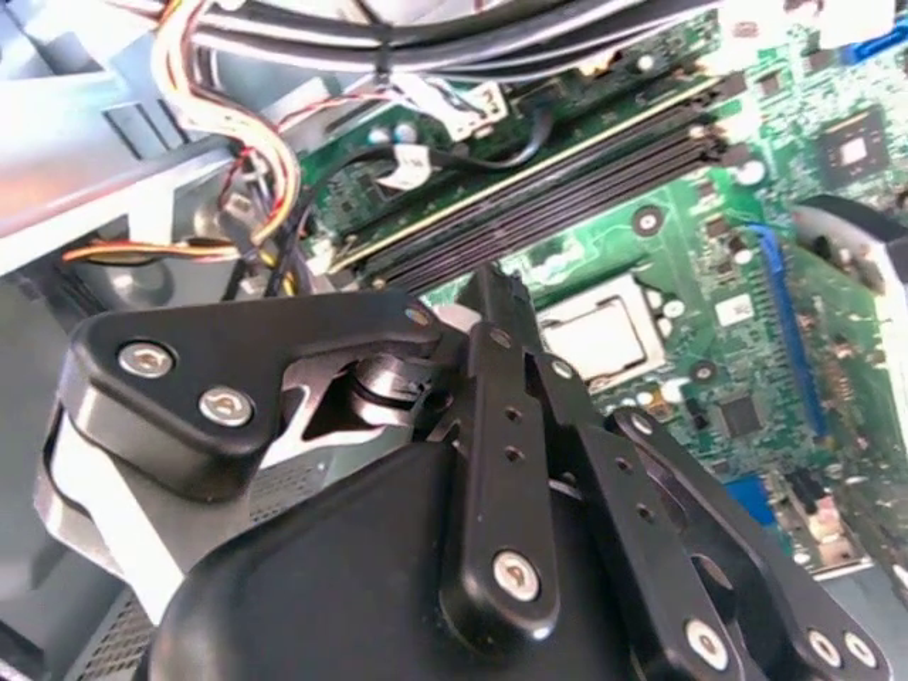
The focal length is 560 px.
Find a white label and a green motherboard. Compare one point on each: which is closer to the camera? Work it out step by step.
White label: pixel (732, 311), depth: about 23.1 cm
Green motherboard: pixel (809, 124), depth: about 19.5 cm
Compare the depths: 19.5 < 23.1
Closer to the camera: green motherboard
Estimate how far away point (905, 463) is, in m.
0.18
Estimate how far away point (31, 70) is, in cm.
19.9
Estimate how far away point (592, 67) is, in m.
0.16
